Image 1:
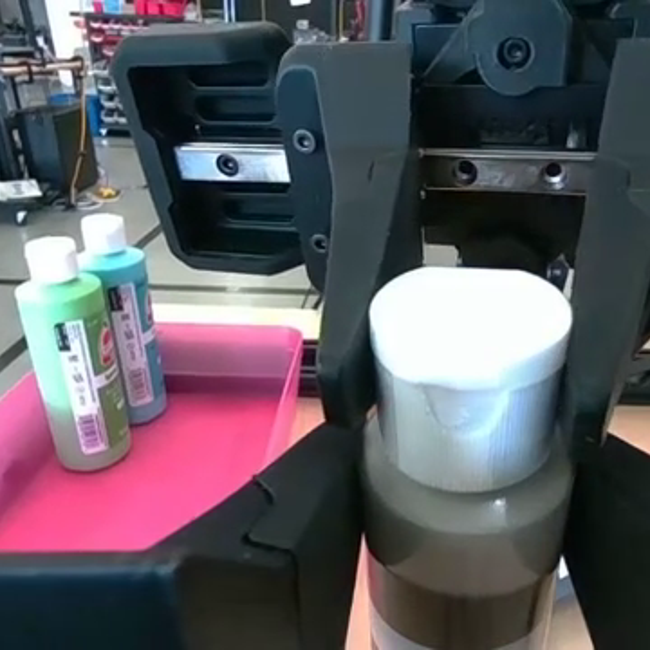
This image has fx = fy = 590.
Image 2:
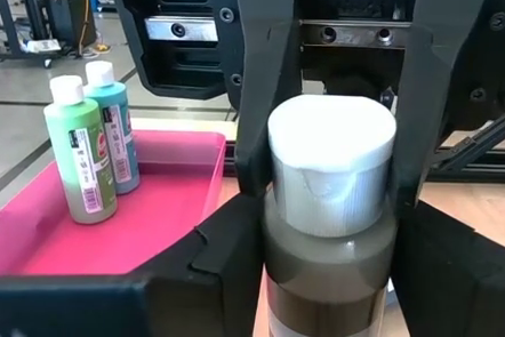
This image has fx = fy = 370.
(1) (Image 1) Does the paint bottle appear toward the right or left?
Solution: left
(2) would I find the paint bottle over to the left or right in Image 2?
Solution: left
